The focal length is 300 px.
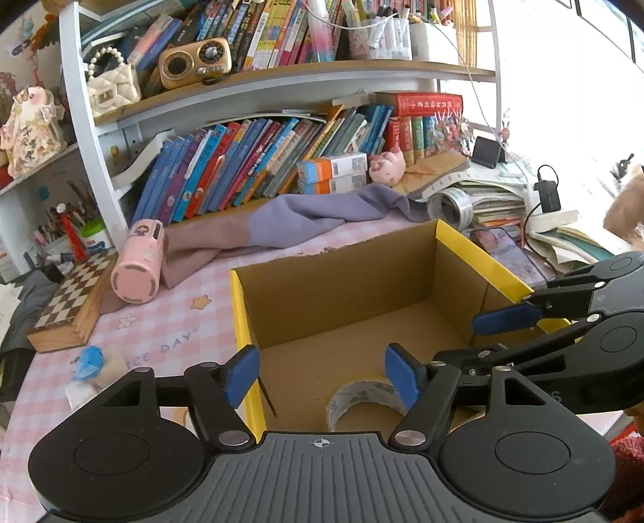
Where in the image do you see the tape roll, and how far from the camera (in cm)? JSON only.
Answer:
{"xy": [362, 397], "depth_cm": 27.1}

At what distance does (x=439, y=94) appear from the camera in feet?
2.132

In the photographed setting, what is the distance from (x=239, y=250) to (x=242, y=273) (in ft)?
0.912

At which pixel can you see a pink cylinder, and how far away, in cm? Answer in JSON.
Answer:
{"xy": [139, 262], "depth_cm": 41.6}

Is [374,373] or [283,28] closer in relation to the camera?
[374,373]

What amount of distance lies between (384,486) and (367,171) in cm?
66.3

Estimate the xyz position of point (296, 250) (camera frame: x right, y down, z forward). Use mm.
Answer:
(-49, -51, 543)

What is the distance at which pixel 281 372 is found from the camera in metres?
0.324

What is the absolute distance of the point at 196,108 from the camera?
2.152ft

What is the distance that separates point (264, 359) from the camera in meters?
0.340

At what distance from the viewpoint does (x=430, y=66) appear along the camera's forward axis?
1.654ft

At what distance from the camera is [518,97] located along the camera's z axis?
721 millimetres

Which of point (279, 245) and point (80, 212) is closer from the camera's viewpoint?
point (279, 245)

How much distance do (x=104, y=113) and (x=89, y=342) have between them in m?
0.424

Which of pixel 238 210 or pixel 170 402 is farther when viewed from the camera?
pixel 238 210

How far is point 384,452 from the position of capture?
0.055 meters

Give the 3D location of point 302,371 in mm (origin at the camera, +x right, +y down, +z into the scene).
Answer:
(-24, 103, 323)

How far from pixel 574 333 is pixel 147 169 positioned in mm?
712

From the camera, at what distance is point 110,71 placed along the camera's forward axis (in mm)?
357
